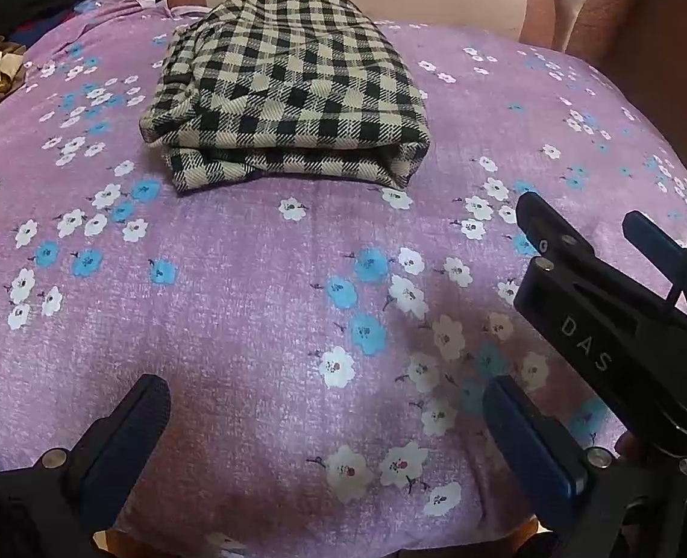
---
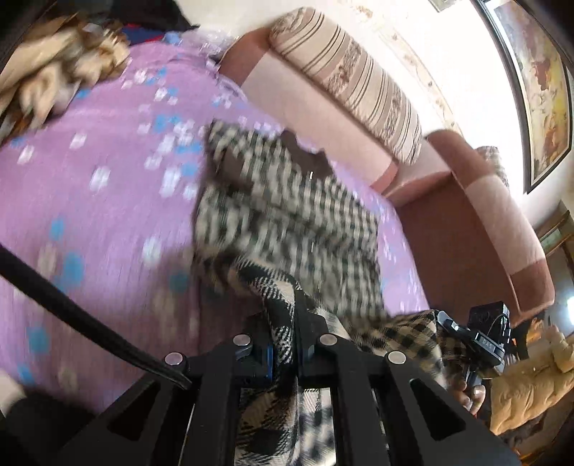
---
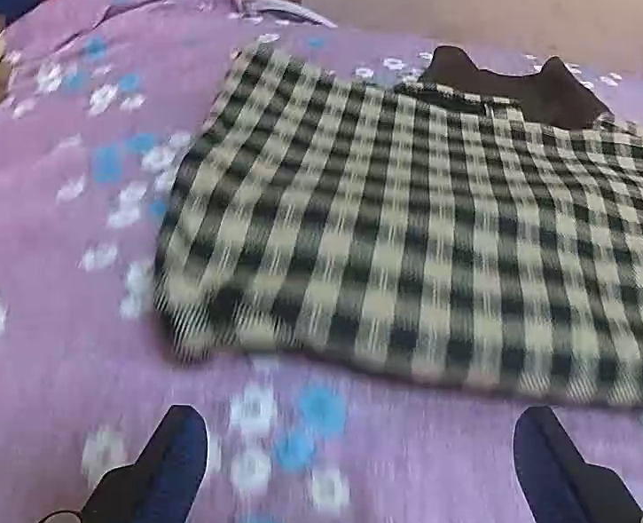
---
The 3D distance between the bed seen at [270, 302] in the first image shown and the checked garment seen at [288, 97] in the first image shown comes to 14.3 cm.
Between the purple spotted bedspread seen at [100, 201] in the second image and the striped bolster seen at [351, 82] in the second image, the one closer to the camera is the purple spotted bedspread.
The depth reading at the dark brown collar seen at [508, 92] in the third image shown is 47.0 cm.
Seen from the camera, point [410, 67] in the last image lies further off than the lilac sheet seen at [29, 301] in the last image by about 25.4 cm.
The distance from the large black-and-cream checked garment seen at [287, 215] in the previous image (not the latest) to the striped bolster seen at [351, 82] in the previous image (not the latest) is 57.5 cm.
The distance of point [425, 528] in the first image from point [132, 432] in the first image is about 15.2 cm.
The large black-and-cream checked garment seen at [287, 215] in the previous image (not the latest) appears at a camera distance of 32.4 cm.
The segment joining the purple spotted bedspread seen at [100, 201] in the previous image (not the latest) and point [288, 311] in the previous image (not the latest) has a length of 22.6 cm.
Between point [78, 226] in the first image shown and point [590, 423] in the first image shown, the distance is 36.7 cm.
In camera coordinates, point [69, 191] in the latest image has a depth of 35.8 cm.
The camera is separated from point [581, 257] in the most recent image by 29.4 cm.
